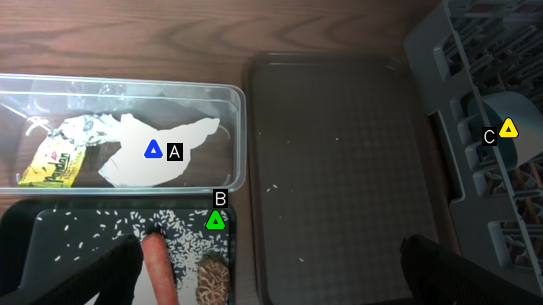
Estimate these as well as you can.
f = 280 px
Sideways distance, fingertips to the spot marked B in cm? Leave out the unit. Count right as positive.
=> -8.0
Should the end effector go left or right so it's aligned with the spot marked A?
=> left
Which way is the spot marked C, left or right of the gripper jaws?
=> right
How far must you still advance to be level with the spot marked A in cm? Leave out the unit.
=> 27.2
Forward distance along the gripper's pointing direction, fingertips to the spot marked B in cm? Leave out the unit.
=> 23.4
